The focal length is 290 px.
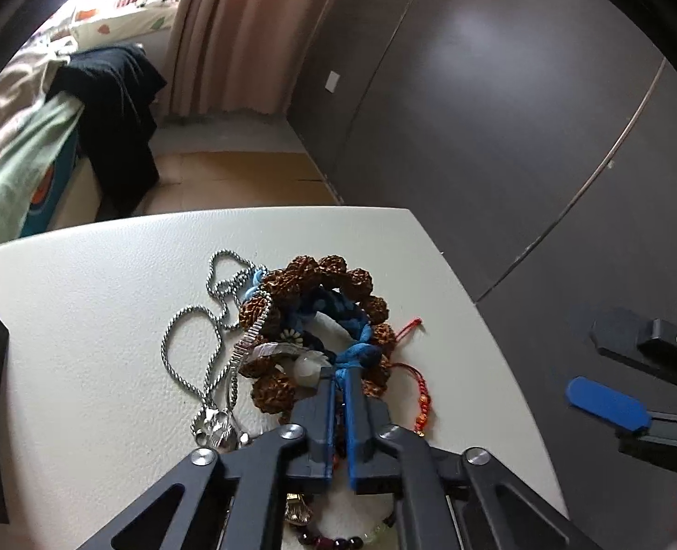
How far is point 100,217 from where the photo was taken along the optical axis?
1.882 feet

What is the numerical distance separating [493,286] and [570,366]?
23.6 cm

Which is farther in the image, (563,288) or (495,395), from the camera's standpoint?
(563,288)

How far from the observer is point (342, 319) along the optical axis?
0.149 metres

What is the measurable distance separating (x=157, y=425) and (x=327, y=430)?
0.273ft

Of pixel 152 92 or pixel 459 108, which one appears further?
pixel 152 92

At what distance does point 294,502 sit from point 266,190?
983mm

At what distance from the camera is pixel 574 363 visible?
1.209ft

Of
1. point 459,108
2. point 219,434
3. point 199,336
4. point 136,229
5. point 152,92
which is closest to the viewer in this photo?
point 219,434

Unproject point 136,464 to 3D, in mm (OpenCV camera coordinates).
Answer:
(-88, 79, 79)

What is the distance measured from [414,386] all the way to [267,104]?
1.529 metres

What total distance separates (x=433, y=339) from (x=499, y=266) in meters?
0.438

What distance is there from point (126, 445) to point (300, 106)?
4.939ft

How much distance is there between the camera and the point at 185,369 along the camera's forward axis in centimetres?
11.7

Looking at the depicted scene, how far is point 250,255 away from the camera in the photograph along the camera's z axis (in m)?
0.174

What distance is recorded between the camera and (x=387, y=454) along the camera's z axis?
6.6 cm

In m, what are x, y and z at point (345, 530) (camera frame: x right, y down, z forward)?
(0.003, 0.114, 0.090)

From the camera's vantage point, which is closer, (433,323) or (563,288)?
(433,323)

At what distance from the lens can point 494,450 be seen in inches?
5.35

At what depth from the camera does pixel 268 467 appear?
56 mm

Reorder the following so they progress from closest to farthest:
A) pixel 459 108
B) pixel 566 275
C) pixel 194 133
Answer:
pixel 566 275 → pixel 459 108 → pixel 194 133

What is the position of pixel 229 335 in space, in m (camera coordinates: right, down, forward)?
(-0.056, 0.030, 0.136)

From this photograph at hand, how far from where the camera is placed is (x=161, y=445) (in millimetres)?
90
